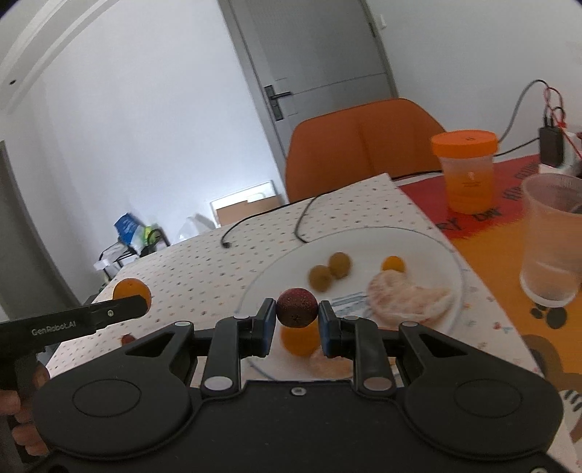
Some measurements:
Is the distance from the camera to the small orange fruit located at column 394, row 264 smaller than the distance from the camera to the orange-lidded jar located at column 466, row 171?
Yep

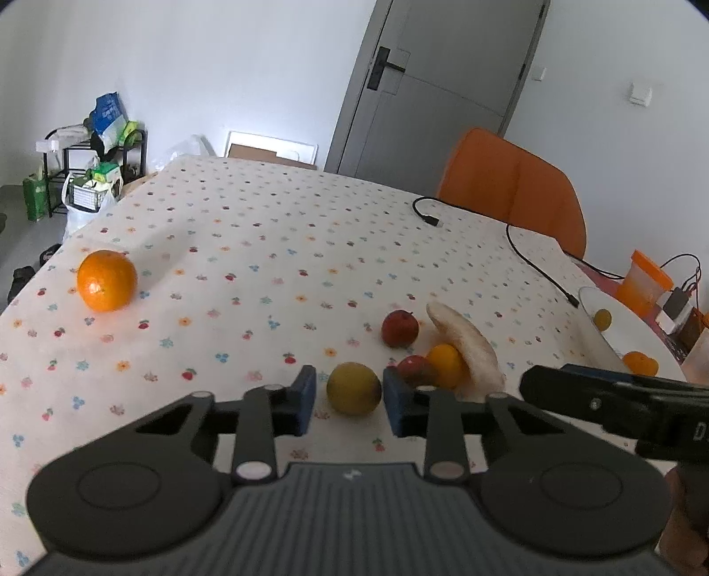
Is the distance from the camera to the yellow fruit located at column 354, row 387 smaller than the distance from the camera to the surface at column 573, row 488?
Nope

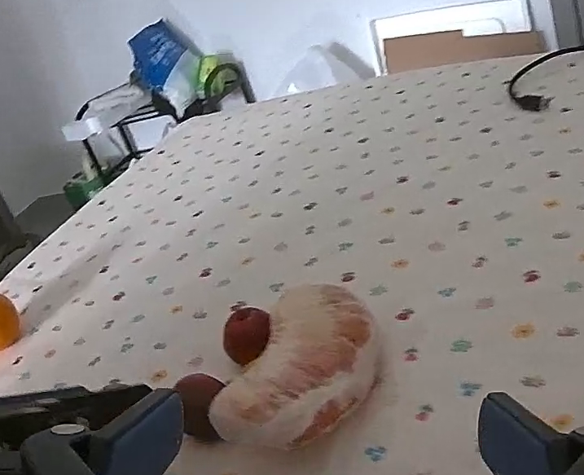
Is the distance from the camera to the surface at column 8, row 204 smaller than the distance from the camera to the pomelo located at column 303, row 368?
Nope

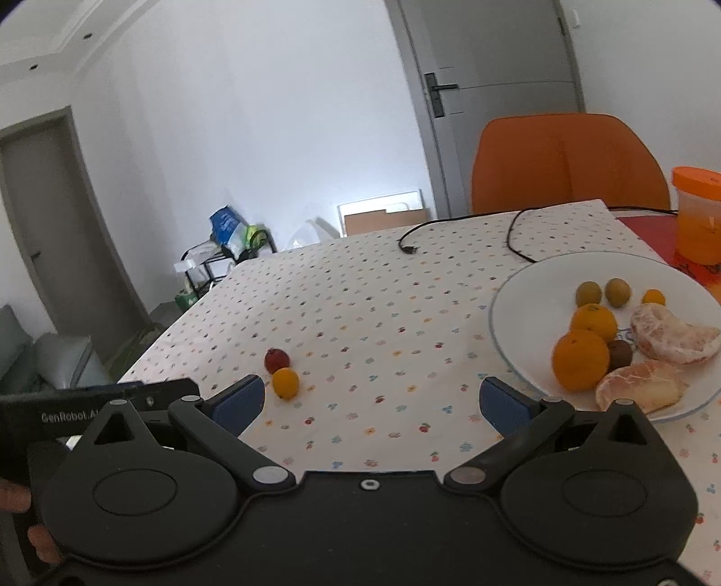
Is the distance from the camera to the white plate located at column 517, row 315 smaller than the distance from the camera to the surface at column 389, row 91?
Yep

